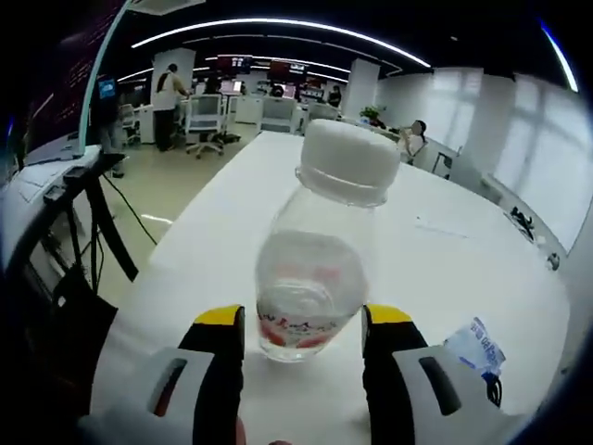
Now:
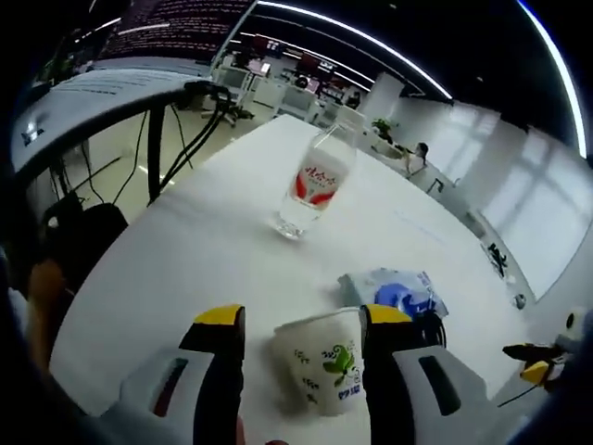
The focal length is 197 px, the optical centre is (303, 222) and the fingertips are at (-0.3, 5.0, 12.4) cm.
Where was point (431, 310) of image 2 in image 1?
[492, 373]
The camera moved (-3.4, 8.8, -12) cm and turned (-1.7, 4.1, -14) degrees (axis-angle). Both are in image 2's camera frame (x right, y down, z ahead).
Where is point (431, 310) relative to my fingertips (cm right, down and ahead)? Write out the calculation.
Same point in image 1: (492, 373)
Lens distortion: too large to triangulate
Depth by eye ≈ 21.2 cm
Right of the camera ≈ 17.9 cm
Down from the camera ≈ 12.2 cm
Offset = (right, down, depth) - fingertips = (17.9, 12.2, 21.2) - (-0.3, 5.0, 12.4) = (18.2, 7.2, 8.8) cm
If I closed now, would that point be between the fingertips? no
